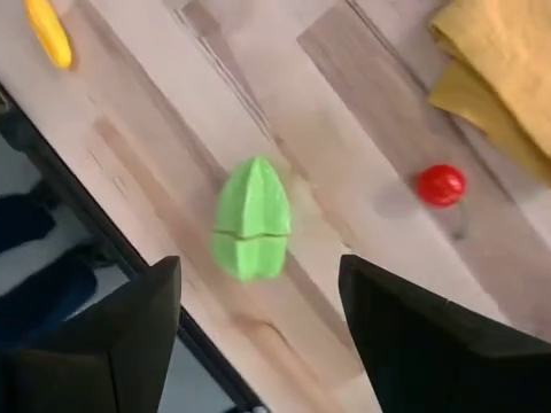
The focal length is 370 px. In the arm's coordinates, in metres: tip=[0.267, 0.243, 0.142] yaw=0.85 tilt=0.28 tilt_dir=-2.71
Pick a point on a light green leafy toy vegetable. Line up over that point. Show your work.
Light green leafy toy vegetable: at (251, 231)
Where the gripper would land: (304, 181)
Offset right in the image ≈ -0.027 m
Offset up in the image ≈ -0.024 m
Image right, in the arm's axes = (cos(yaw), sin(yaw)) = (cos(0.85), sin(0.85)) = (0.660, 0.751)
Image up, in the arm's axes = (-sin(yaw), cos(yaw)) = (-0.751, 0.660)
Move = offset right × image right + offset up × image up = -0.027 × (0.660, 0.751) + (-0.024) × (-0.751, 0.660) = (0.000, -0.036) m
Target = tip + move = (0.267, 0.243) + (0.000, -0.036) = (0.267, 0.207) m
Distance to move = √(0.000² + (-0.036)²) = 0.036 m
Already lined up (within 0.02 m)? 0.036 ≥ 0.02, so no
